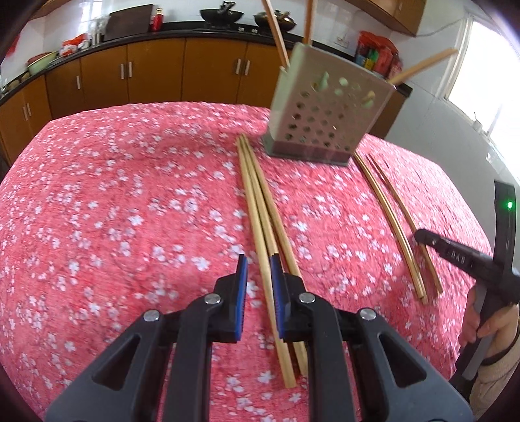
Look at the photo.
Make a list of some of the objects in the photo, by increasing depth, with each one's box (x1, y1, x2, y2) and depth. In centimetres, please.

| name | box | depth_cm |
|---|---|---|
| wooden chopstick | [237, 141, 296, 388] | 10.6 |
| wooden chopstick | [240, 135, 308, 376] | 11.1 |
| beige perforated utensil holder | [263, 43, 395, 165] | 19.3 |
| wooden cabinet | [127, 38, 186, 103] | 87.3 |
| wooden cabinet | [182, 38, 247, 104] | 98.5 |
| wooden cabinet | [236, 43, 281, 107] | 107.1 |

